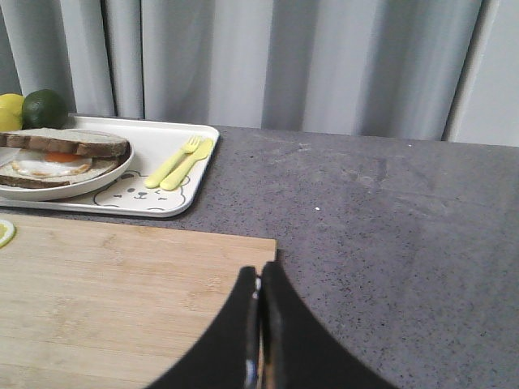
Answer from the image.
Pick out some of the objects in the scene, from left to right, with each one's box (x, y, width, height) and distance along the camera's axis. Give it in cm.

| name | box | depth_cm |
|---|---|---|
| wooden cutting board | [0, 214, 276, 175] | 34.0 |
| white tray | [0, 116, 219, 101] | 64.7 |
| sandwich | [0, 128, 130, 61] | 51.3 |
| white plate | [0, 145, 135, 56] | 46.9 |
| yellow fork | [144, 136, 56, 53] | 53.1 |
| yellow knife | [160, 139, 53, 51] | 53.3 |

